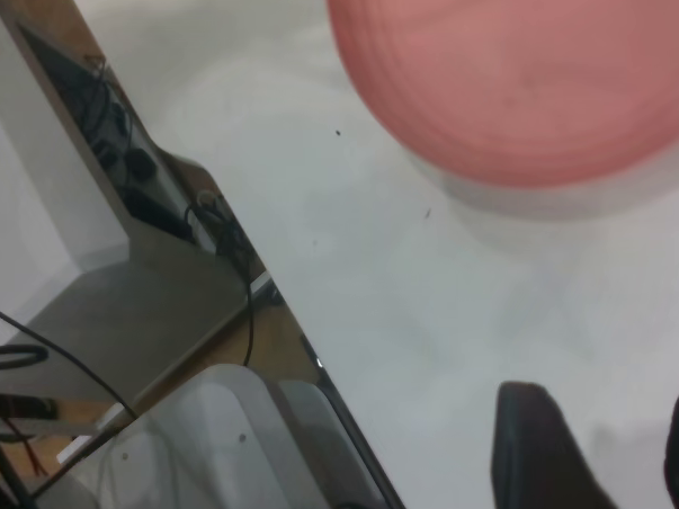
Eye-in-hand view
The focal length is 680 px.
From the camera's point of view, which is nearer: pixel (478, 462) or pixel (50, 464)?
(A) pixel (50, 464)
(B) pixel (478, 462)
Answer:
(B) pixel (478, 462)
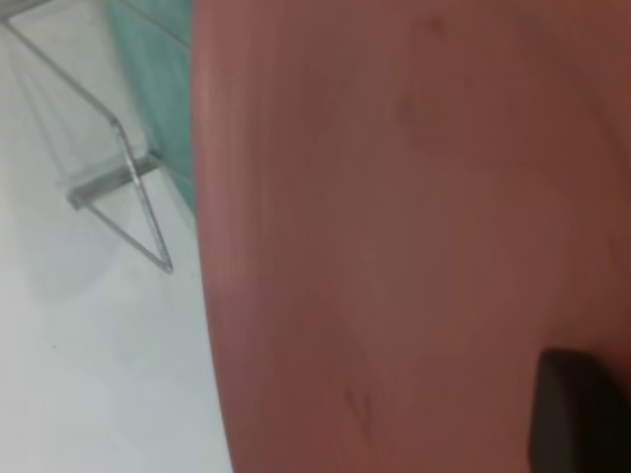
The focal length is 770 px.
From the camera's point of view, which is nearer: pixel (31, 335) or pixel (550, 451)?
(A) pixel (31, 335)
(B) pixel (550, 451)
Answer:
(B) pixel (550, 451)
